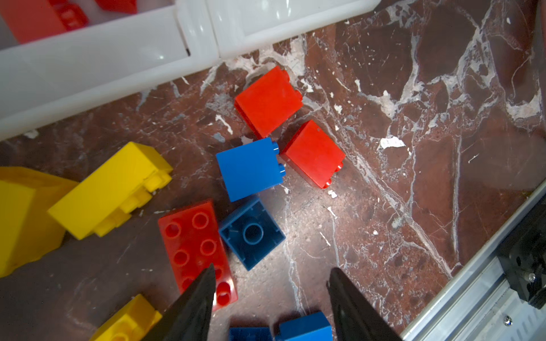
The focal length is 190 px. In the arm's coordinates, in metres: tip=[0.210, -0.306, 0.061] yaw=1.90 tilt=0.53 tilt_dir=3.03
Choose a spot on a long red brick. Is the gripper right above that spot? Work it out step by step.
Long red brick: at (195, 245)
Spot straight below the gripper: (257, 252)
Gap right in the image ≈ -0.039 m
Gap up in the image ≈ 0.007 m
Image right, in the arm's axes = (cos(yaw), sin(yaw)) = (cos(1.90), sin(1.90)) = (-0.323, 0.946)
Image up, in the arm's axes = (-sin(yaw), cos(yaw)) = (-0.946, -0.323)
Move = gap right × image right + gap up × image up = -0.039 × (-0.323, 0.946) + 0.007 × (-0.946, -0.323) = (0.006, -0.039) m
Goal = tip + move = (0.210, -0.306) + (0.006, -0.039) = (0.216, -0.345) m
Distance to move = √(0.006² + (-0.039)²) = 0.039 m
Lined up (within 0.02 m)? 0.039 ≥ 0.02, so no
